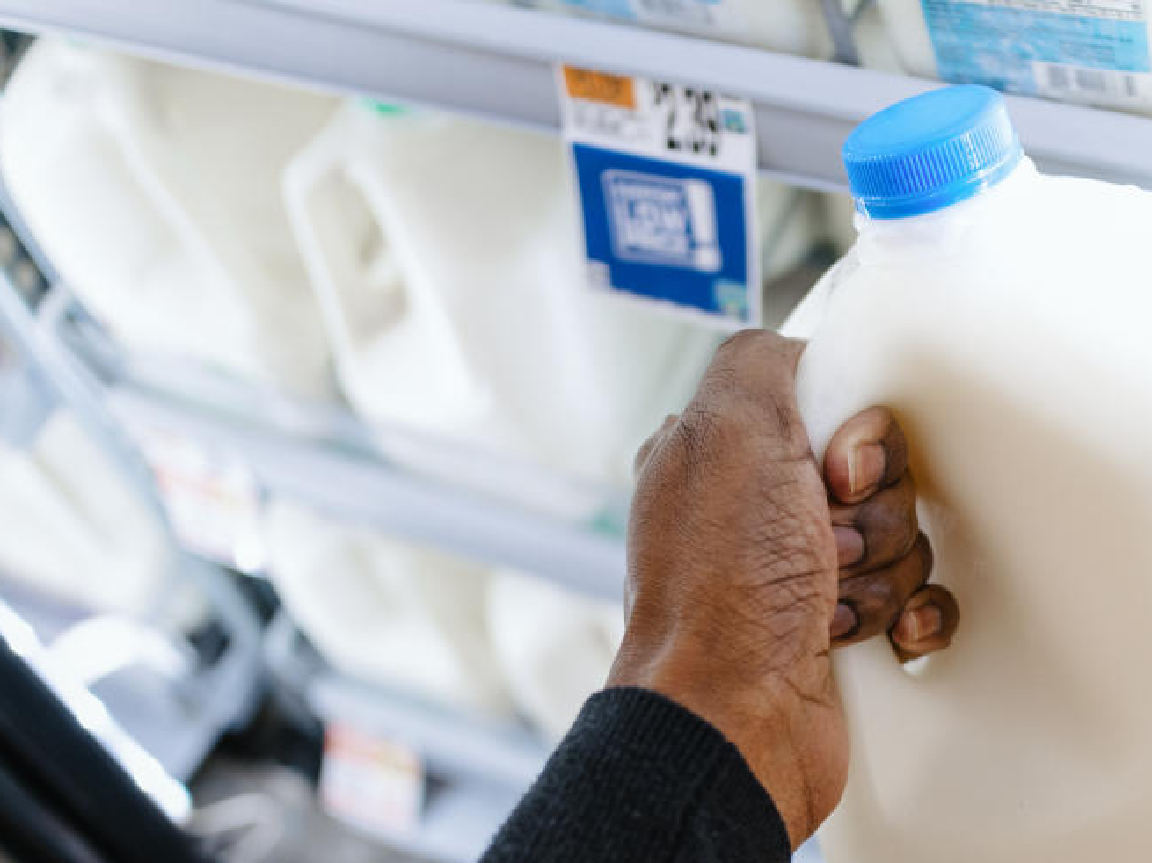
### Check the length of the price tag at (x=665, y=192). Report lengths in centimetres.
around 8.7 cm

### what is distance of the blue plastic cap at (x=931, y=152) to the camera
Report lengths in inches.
around 18.0 in

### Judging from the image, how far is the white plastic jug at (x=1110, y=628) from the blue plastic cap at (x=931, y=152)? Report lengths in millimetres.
around 125 mm

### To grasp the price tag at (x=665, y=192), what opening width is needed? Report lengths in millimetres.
around 59 mm

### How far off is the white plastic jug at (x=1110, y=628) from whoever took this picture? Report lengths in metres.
around 0.488 m

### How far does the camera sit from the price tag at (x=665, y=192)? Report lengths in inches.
around 24.0 in

